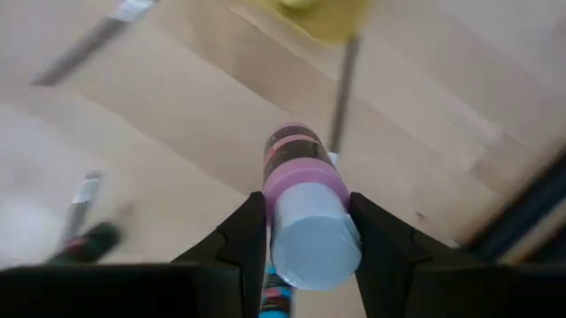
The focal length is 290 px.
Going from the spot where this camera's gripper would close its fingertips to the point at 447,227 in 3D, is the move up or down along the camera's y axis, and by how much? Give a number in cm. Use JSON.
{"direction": "down", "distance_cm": 5.2}

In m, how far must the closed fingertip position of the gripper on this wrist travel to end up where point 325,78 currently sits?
0.17

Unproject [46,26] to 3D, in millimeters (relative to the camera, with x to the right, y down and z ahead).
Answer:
(-213, -119, 258)

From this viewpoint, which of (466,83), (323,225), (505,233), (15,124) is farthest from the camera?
(15,124)

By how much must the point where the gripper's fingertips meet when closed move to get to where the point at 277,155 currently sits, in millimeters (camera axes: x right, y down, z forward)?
(-12, -19, 16)

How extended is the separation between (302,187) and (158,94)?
22.2 centimetres

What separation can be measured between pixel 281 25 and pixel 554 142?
0.861 feet

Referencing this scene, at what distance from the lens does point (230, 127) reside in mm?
272

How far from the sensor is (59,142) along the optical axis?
11.43 inches

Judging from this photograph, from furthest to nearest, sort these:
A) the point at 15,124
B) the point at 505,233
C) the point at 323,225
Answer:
the point at 15,124 > the point at 505,233 > the point at 323,225

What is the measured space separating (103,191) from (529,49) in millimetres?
417

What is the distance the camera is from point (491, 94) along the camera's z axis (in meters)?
0.24

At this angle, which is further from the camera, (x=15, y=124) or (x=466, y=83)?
(x=15, y=124)

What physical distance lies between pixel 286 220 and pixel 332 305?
0.942 feet

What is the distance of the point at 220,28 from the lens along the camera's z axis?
0.25 meters

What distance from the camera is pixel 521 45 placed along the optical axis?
232mm

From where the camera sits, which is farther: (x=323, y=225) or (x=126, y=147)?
(x=126, y=147)

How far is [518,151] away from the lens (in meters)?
0.26

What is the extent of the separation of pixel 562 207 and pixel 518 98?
0.357 ft

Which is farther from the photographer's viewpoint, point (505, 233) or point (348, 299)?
point (348, 299)

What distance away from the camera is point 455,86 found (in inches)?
9.68

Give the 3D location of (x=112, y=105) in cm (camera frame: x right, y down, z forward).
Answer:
(-16.3, -4.9, 27.5)

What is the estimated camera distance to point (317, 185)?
97mm

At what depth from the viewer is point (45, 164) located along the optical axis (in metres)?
0.30

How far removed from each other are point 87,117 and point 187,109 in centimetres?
10.3

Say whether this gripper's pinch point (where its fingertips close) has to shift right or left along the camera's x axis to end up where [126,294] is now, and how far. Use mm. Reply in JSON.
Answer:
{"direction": "left", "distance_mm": 29}

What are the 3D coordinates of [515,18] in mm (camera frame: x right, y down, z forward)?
(187, -110, 227)
